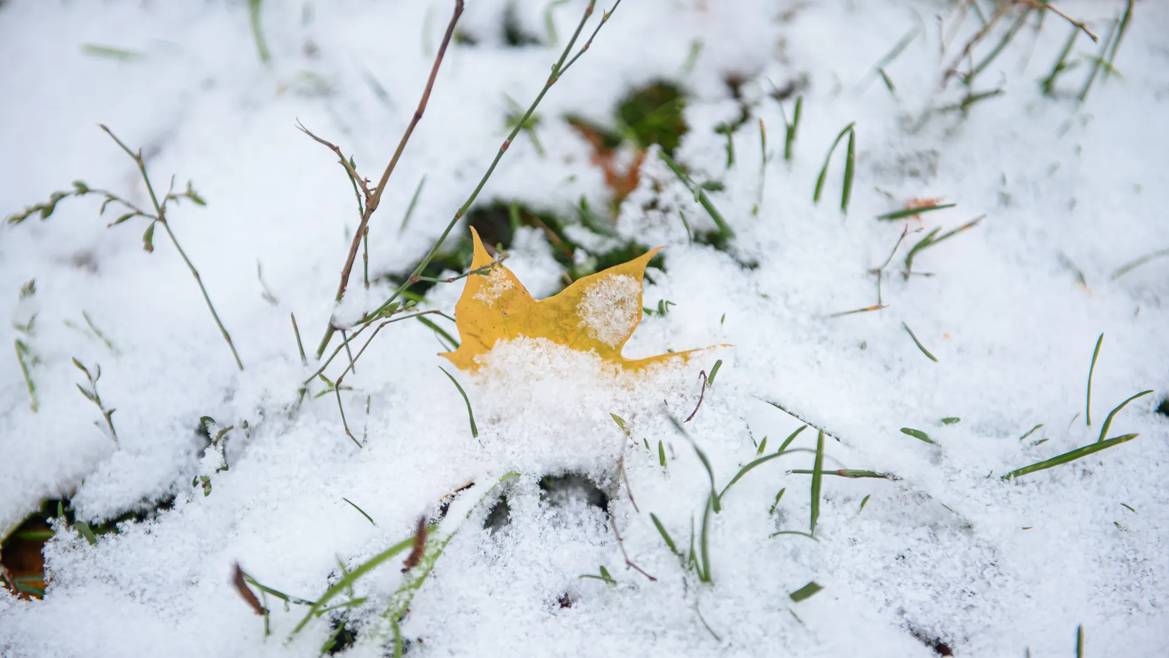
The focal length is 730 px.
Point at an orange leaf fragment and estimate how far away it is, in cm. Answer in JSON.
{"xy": [554, 315], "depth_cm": 25.7}
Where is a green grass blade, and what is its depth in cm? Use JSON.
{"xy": [1070, 456], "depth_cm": 25.1}
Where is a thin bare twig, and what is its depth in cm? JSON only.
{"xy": [173, 239], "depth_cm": 24.6}
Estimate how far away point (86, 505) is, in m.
0.261
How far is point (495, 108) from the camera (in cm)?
34.5
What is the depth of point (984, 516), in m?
0.249
